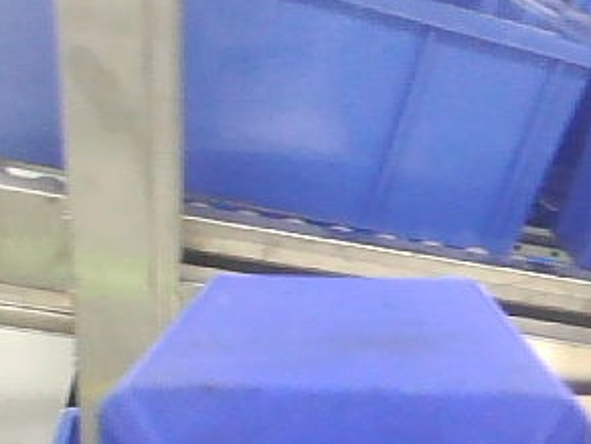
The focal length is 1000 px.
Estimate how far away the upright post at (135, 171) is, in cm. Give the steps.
True size ≈ 6.5 cm
Opposite edges: (65, 174), (180, 170)
Apparent size = √((180 - 65)² + (174 - 170)²) = 115 px
Distance from the camera = focal length × true size / apparent size = 1000 × 6.5 / 115 = 56.5 cm
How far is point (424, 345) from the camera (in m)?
0.100
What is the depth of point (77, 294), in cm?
60.1
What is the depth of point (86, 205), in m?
0.578
